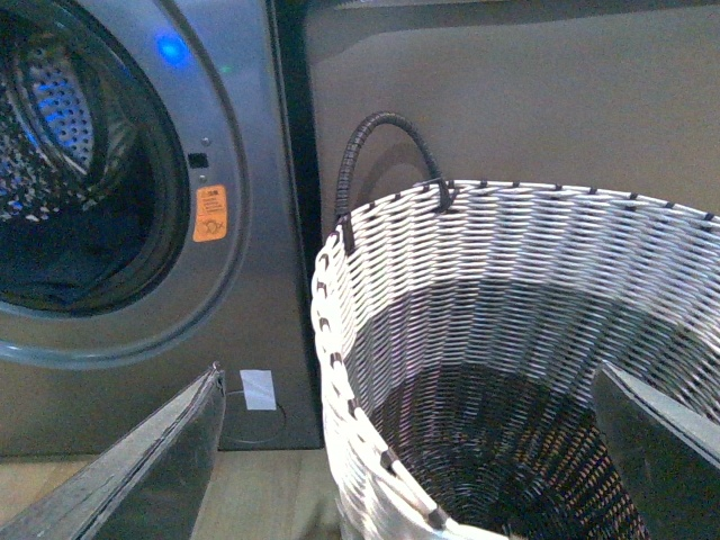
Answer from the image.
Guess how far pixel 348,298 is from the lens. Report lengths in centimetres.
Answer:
Somewhere near 33.4 centimetres.
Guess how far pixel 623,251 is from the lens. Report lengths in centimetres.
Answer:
Somewhere near 39.2 centimetres.
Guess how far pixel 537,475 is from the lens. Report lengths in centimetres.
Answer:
Somewhere near 53.8 centimetres.
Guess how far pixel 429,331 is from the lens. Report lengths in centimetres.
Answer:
Somewhere near 44.5 centimetres.
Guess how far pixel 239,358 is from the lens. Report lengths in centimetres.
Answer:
Somewhere near 50.9 centimetres.
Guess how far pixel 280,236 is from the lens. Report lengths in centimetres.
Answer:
Somewhere near 41.7 centimetres.
